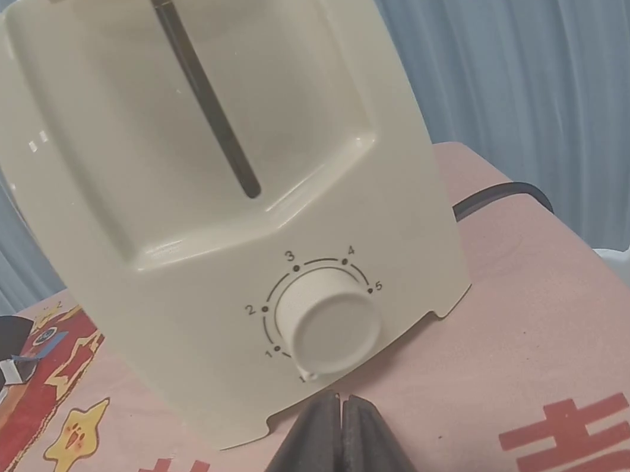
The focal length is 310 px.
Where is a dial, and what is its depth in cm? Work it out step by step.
Position in the image: (331, 329)
Edges: (285, 346), (370, 297)
Apparent size = √((370 − 285)² + (346 − 297)²) = 98 px
True size ≈ 2.7 cm
Depth = focal length × true size / apparent size = 310 × 2.7 / 98 = 8.5 cm
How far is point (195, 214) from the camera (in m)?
0.076
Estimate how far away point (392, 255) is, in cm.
9.8
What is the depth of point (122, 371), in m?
0.177
